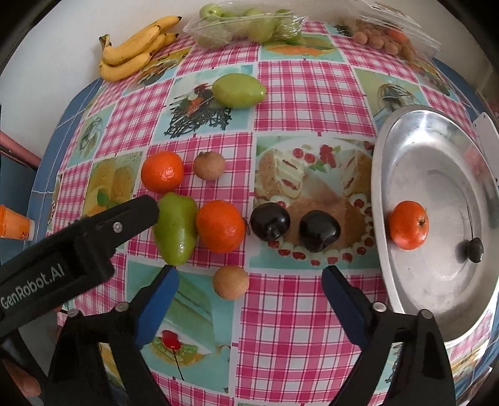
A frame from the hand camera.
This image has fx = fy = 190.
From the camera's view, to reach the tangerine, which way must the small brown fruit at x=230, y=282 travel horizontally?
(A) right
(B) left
A
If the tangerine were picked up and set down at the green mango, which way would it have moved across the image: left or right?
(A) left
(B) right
A
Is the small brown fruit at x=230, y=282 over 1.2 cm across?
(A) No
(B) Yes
B
